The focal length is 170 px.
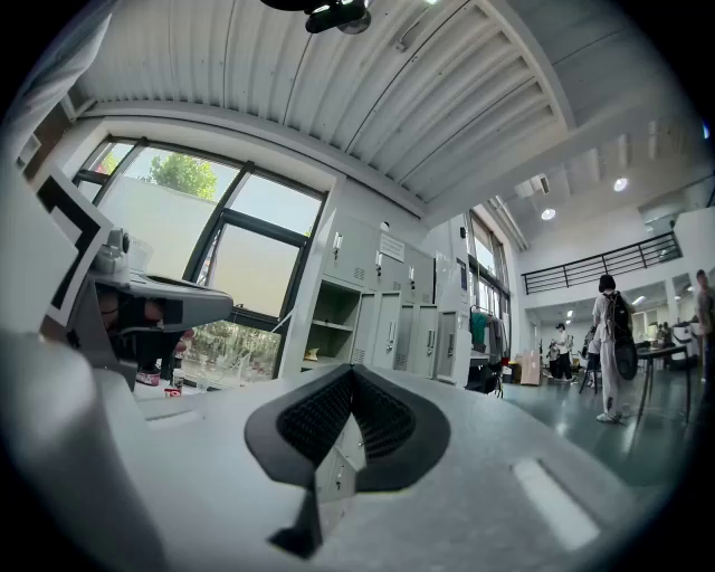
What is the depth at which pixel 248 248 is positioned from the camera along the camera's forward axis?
1417 millimetres

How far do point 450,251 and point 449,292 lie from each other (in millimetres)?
1192

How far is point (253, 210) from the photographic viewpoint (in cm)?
147.0

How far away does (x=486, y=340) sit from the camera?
79.38 inches

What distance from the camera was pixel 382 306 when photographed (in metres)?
0.84

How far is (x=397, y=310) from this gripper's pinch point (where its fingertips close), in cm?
70.9

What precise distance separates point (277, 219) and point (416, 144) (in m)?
1.56

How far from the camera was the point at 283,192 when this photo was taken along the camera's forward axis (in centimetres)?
164.5

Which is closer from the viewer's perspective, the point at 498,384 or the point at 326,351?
the point at 326,351

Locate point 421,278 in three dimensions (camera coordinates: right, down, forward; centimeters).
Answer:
(50.6, -2.7, 120.8)

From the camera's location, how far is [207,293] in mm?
128

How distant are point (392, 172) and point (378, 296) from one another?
5.210 ft

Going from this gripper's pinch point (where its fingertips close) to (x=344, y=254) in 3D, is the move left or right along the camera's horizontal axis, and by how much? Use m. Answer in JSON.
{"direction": "left", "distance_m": 0.046}

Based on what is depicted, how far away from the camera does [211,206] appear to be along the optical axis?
1256mm

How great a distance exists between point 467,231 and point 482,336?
94.91 inches

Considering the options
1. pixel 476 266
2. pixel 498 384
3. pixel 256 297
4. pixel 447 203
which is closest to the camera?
pixel 256 297

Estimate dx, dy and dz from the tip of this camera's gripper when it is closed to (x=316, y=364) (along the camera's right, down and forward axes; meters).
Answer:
(-0.172, 0.345, 0.650)

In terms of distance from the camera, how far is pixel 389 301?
82.4cm

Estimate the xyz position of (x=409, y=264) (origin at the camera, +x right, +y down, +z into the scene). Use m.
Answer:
(0.399, -0.131, 1.173)

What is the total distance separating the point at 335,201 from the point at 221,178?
1.27m

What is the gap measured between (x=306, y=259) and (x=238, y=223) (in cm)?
72.8

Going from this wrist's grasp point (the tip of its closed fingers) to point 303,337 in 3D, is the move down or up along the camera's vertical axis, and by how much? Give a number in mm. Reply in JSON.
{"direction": "down", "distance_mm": 213}

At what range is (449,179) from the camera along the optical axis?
1.57 meters

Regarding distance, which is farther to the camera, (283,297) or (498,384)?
(498,384)

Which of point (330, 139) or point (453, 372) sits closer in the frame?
point (453, 372)

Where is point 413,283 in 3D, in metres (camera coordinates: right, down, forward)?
(0.418, 0.006, 1.137)

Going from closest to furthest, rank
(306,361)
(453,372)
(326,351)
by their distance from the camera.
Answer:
(306,361) < (453,372) < (326,351)
